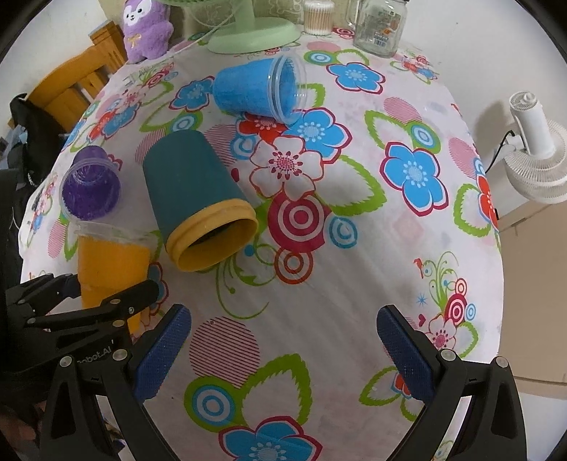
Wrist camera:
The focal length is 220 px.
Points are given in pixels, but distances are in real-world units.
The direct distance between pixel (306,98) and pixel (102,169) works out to 9 in.
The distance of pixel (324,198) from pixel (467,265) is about 6 in.
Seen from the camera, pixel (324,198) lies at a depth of 7 in.
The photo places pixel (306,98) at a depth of 9 in.
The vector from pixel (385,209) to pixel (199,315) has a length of 7 in.
